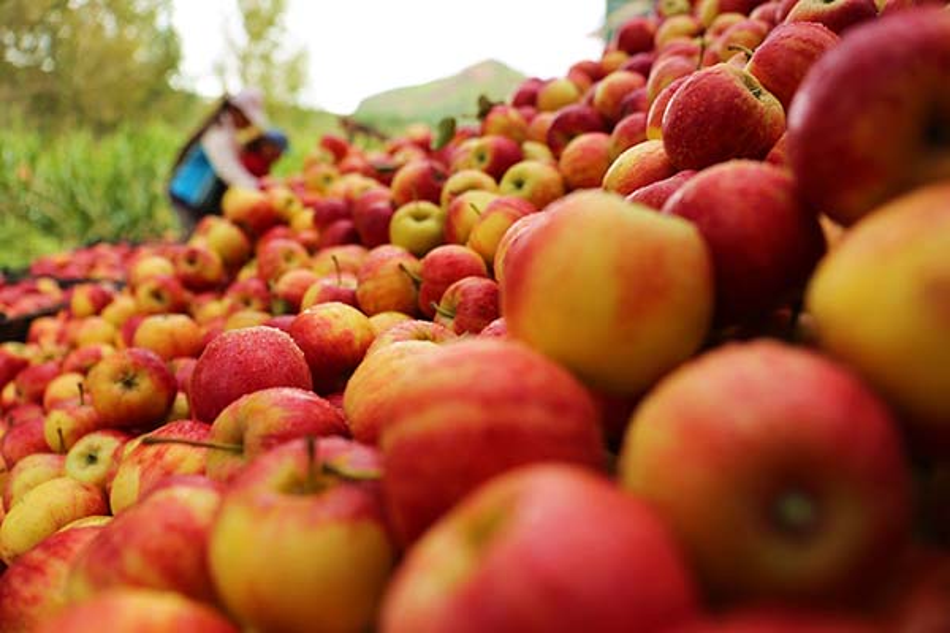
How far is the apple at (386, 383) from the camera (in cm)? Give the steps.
Opposite edges: (424, 340), (356, 439)
Real span ≈ 6.2 cm
Apparent span = √((424 - 356)² + (439 - 340)²) = 120 px
Focal length ≈ 630 px
Depth = focal length · real span / apparent span = 630 · 6.2 / 120 = 32.5 cm
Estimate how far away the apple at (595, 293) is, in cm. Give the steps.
Opposite edges: (529, 232), (701, 345)
Real span ≈ 7.3 cm
Apparent span = √((701 - 529)² + (345 - 232)²) = 206 px
Depth = focal length · real span / apparent span = 630 · 7.3 / 206 = 22.3 cm
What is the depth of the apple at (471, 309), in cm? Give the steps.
Opposite edges: (434, 305), (499, 305)
Real span ≈ 4.9 cm
Apparent span = 499 - 434 = 65 px
Depth = focal length · real span / apparent span = 630 · 4.9 / 65 = 47.5 cm
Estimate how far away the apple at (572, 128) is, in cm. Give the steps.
Opposite edges: (546, 141), (599, 114)
Real span ≈ 6.8 cm
Apparent span = √((599 - 546)² + (141 - 114)²) = 59 px
Depth = focal length · real span / apparent span = 630 · 6.8 / 59 = 72.6 cm
